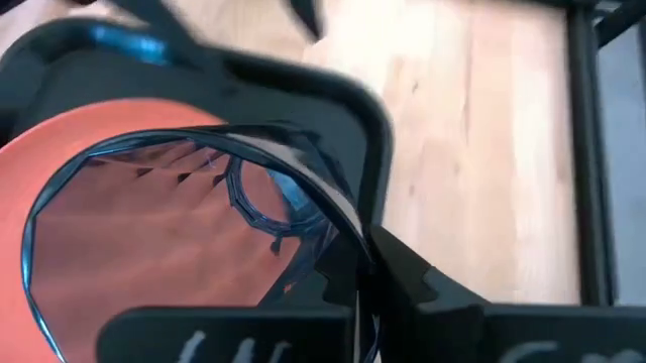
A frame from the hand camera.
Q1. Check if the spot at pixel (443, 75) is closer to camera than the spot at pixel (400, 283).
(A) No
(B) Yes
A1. A

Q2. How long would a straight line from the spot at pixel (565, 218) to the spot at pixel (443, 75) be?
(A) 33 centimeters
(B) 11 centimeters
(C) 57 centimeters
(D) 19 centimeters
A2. D

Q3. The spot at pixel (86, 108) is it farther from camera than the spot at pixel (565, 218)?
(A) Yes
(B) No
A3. B

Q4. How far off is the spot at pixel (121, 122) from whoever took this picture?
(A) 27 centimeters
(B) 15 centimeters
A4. A

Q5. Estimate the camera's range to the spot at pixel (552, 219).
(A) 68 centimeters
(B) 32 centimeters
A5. B

